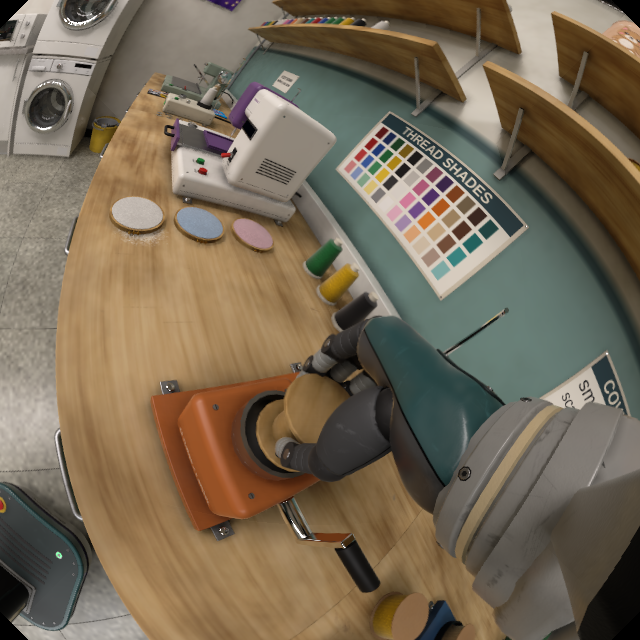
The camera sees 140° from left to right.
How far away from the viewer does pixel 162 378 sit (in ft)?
0.930

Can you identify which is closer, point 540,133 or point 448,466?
point 448,466

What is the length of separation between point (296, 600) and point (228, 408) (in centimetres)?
28.0

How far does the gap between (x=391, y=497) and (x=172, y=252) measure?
0.597 metres

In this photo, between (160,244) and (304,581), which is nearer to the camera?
(304,581)

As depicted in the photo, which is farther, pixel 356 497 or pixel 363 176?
pixel 363 176

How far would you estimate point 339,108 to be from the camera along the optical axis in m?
0.815

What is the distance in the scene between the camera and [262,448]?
17.3cm

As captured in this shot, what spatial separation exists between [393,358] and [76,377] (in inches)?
13.02

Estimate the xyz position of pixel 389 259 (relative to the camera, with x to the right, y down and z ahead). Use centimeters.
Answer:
(19.8, -17.3, 71.4)

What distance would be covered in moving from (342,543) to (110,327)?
0.356 metres

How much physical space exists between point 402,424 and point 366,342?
0.180ft

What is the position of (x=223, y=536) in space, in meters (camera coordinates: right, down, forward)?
(-0.108, 0.243, 0.207)

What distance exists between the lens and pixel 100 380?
22.4 cm

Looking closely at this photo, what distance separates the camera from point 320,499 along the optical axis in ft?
1.035

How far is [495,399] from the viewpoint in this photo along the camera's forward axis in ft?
0.236

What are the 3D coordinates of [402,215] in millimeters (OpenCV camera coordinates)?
(234, -297, 675)

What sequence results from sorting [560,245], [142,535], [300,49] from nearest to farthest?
1. [142,535]
2. [560,245]
3. [300,49]

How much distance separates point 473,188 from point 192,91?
1.700m

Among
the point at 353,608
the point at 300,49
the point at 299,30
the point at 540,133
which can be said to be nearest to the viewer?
the point at 353,608

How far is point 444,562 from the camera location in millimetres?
342

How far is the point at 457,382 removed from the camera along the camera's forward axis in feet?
0.253

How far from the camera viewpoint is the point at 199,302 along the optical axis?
0.390 meters
